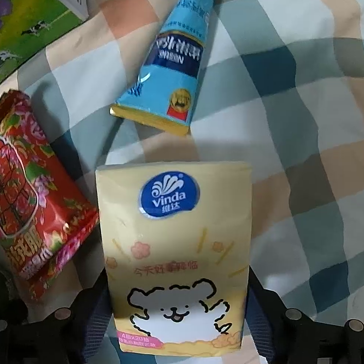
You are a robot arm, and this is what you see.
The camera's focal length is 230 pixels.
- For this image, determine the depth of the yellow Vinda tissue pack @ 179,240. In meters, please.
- about 0.09 m
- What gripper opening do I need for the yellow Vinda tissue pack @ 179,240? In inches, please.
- about 2 in
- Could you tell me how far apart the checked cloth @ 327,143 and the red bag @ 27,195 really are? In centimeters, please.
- about 14 cm
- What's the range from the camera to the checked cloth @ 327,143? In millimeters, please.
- about 82 mm
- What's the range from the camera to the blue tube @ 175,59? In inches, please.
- about 3 in
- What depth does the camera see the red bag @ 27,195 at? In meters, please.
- about 0.09 m
